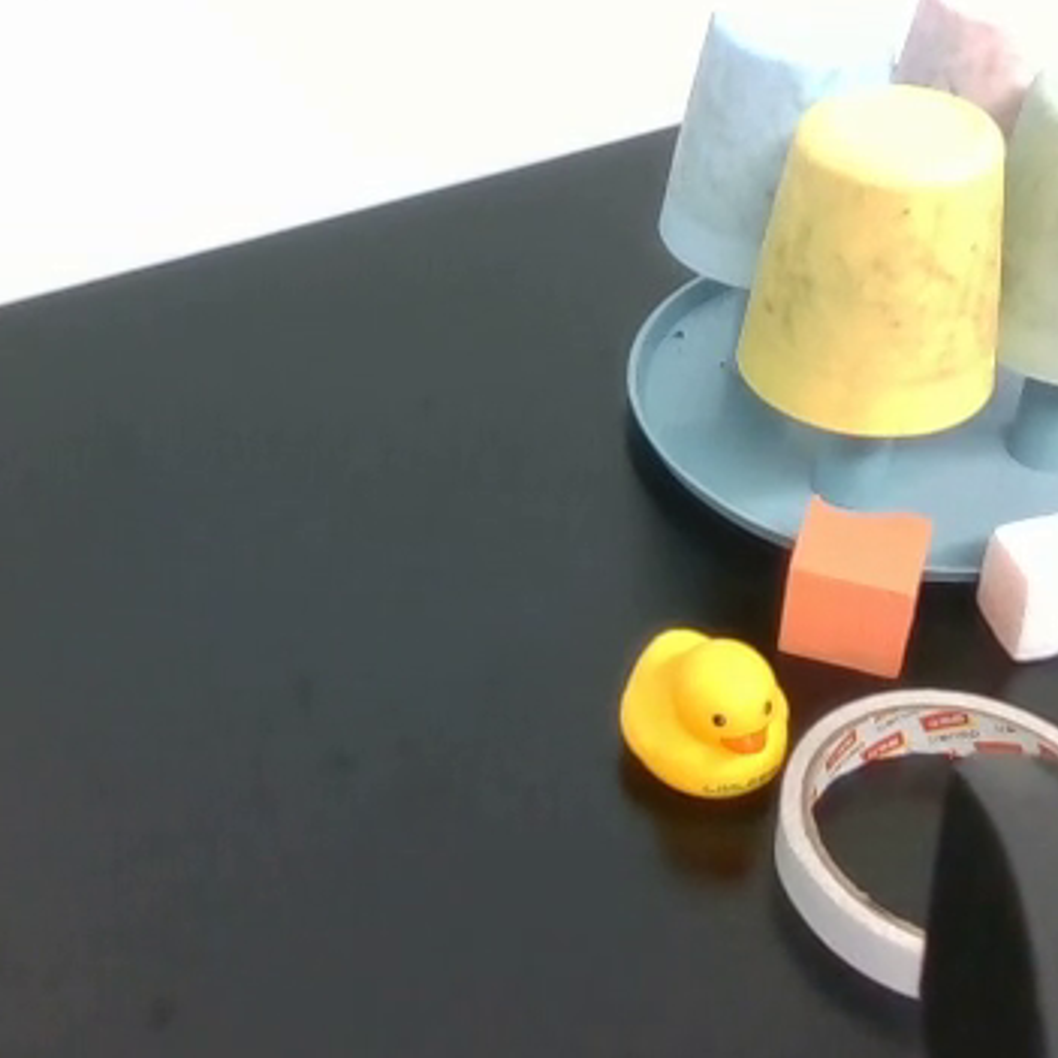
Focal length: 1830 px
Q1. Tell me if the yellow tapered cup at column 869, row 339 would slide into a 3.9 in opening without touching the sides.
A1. yes

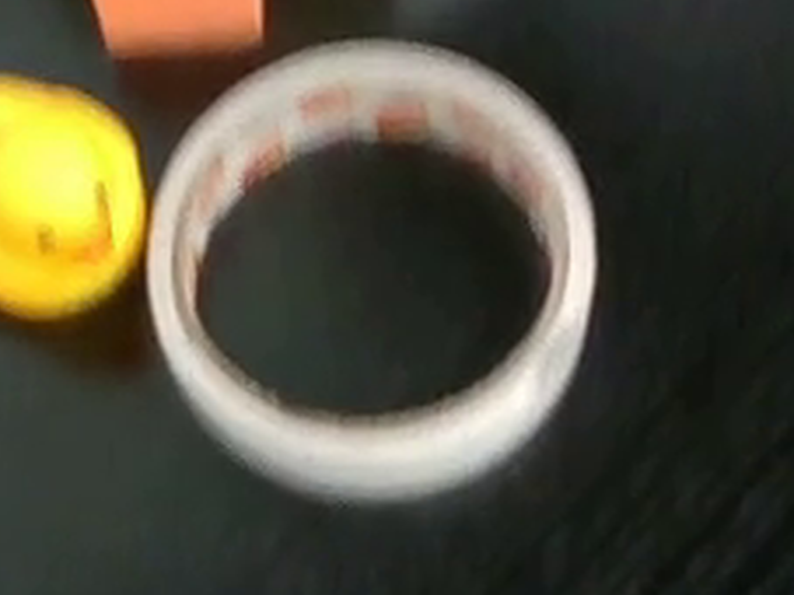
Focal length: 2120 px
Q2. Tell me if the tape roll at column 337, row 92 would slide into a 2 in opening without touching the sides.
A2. no

